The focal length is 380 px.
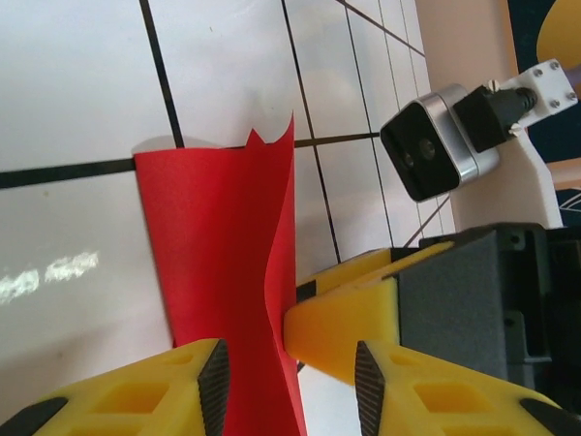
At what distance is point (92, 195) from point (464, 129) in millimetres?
137

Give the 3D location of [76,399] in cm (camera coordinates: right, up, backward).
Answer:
(-3.6, -3.0, -6.3)

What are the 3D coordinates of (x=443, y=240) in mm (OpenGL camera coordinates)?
(61, -9, -153)

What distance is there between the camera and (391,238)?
30.9 centimetres

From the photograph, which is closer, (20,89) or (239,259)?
(20,89)

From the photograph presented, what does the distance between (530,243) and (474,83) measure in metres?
0.542

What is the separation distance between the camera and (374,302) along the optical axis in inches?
4.27

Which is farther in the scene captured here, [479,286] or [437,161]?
[437,161]

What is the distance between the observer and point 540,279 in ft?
0.410

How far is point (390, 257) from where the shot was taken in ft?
0.577

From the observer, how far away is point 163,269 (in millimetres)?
117

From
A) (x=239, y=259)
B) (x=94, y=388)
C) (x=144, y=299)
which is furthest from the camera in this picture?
(x=239, y=259)

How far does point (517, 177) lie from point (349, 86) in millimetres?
150

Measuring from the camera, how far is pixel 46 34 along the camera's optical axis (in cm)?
9.6

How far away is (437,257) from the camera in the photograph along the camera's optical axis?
11.3cm

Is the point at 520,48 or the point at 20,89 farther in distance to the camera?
the point at 520,48

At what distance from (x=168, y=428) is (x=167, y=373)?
18mm

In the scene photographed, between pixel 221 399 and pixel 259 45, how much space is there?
15.4 cm

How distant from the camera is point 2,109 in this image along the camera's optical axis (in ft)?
0.282

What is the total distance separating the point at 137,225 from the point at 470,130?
129 millimetres

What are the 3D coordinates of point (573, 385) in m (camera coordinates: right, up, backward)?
(0.090, -0.053, -0.122)

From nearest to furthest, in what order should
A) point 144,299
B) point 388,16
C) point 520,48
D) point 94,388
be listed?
1. point 94,388
2. point 144,299
3. point 388,16
4. point 520,48

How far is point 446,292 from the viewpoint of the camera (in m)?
0.111
